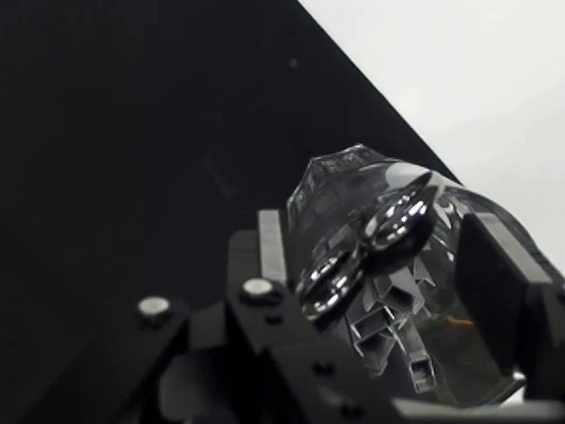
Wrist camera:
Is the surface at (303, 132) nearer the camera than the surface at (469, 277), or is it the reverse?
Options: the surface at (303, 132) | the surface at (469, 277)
the surface at (469, 277)
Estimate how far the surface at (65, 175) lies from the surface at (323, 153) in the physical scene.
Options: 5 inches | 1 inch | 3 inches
5 inches
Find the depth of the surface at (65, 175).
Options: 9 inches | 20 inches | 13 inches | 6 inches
13 inches
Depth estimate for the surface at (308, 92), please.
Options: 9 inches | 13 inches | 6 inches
13 inches
